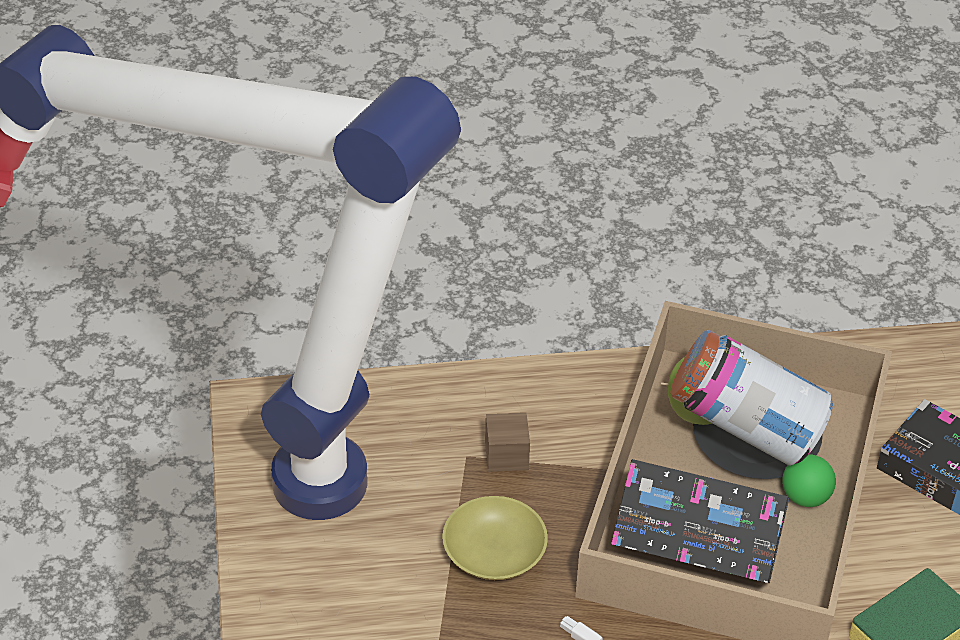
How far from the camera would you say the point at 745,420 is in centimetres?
209.7

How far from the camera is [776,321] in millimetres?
3621

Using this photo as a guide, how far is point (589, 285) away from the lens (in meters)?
3.68

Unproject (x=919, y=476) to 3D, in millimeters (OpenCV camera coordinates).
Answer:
(477, 170, 2175)

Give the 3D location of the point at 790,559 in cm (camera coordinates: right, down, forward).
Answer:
(32.8, 25.3, 211.8)

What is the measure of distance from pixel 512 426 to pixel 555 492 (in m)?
0.09

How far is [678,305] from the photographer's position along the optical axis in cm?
228.0

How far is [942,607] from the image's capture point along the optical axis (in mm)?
2041

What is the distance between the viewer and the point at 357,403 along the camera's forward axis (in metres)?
2.08

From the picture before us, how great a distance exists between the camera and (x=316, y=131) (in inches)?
70.24

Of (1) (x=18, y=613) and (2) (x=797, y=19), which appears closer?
(1) (x=18, y=613)

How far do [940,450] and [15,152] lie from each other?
41.47 inches

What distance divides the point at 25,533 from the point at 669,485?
1517 millimetres

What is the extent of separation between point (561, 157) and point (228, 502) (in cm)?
188.9

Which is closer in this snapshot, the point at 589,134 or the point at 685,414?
the point at 685,414

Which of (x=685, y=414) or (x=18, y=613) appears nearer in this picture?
(x=685, y=414)

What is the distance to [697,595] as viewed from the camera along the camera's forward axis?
2020mm
